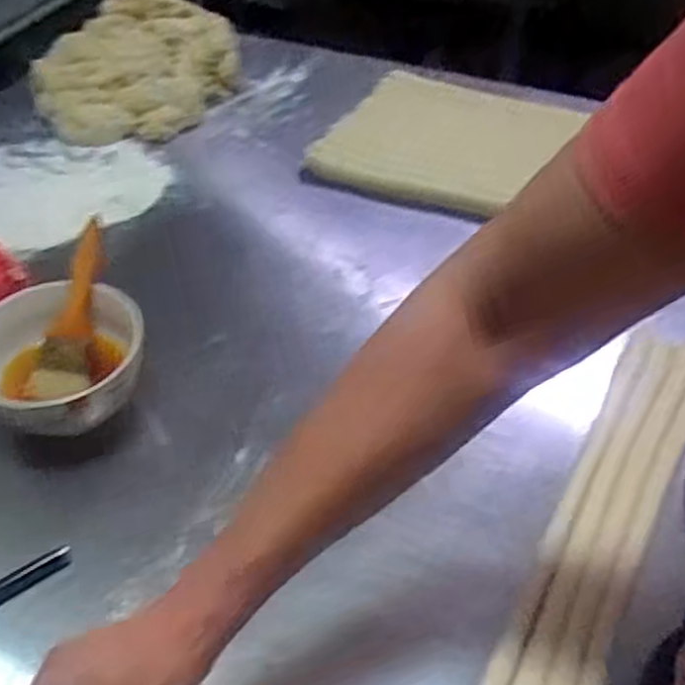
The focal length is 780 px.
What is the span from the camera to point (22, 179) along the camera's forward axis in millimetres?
972

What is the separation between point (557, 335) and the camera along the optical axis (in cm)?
35.6

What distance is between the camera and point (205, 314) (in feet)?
2.556

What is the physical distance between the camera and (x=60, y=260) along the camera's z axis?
2.696 ft

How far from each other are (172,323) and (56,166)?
14.35 inches

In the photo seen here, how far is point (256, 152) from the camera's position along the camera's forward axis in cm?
111.2

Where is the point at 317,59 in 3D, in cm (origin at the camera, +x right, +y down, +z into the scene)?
(-4.0, -34.2, 104.3)

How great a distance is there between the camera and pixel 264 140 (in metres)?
1.104

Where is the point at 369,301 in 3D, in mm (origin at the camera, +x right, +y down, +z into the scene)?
(24, -37, 861)

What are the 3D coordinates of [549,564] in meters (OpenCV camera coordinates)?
(0.149, 0.166, 0.565)

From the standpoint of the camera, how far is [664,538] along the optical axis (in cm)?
55.8

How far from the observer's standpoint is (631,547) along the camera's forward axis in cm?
56.1

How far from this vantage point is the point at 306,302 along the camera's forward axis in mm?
833
